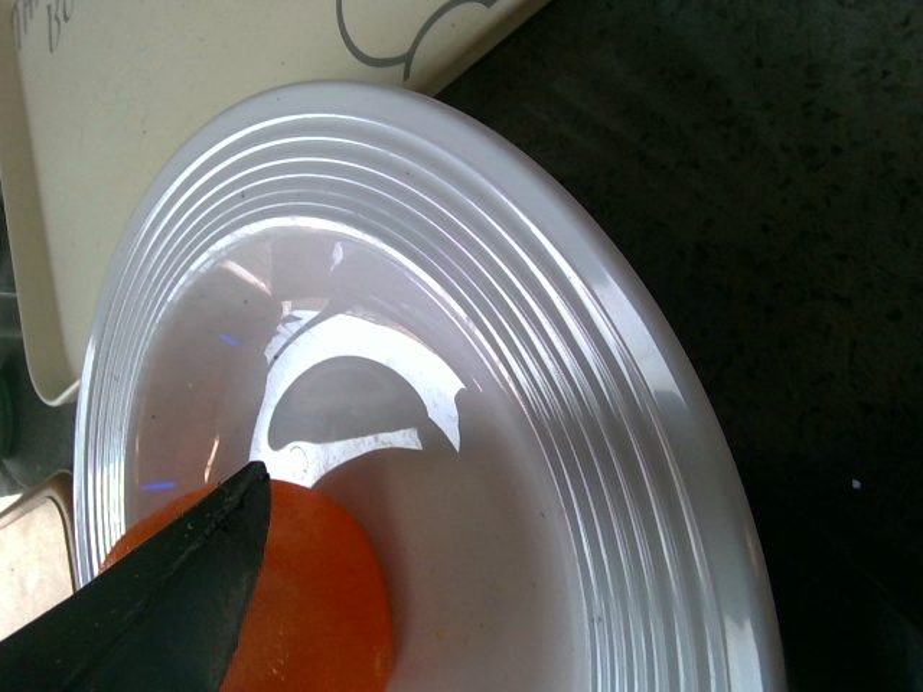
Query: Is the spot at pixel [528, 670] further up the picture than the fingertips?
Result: no
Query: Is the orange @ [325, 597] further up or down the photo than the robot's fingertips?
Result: down
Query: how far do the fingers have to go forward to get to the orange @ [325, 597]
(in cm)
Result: 0.6 centimeters
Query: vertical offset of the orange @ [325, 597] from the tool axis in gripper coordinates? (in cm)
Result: down 3.9 centimeters
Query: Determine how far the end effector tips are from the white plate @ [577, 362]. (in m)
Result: 0.028 meters
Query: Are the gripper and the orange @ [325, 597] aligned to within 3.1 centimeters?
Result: no
